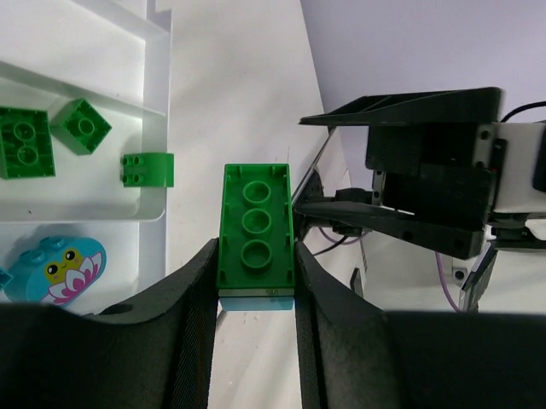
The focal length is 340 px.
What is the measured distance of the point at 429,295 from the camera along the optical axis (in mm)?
1241

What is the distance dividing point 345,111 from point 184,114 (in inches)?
8.62

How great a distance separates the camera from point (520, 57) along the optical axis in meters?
0.619

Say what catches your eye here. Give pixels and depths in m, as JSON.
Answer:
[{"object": "long green brick", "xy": [256, 213], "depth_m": 0.149}, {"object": "teal block", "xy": [256, 303], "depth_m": 0.140}]

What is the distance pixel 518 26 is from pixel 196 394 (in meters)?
0.778

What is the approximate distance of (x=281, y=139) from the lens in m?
0.614

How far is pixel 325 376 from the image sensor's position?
6.9 cm

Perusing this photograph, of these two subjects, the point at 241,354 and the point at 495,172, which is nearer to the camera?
the point at 495,172

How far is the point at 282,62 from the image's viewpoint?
60.9 cm

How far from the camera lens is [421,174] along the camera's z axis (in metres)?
0.247

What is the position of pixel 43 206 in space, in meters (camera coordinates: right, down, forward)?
(-0.178, 0.000, 0.257)

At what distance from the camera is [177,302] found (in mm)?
81

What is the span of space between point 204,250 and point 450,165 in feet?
0.606

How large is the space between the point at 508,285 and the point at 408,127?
1029 mm

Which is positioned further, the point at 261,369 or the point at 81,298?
the point at 261,369

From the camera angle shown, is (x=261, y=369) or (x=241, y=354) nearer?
(x=241, y=354)

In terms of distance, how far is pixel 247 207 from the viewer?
6.02 inches

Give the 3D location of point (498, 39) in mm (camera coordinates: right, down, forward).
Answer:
(423, -312, 616)
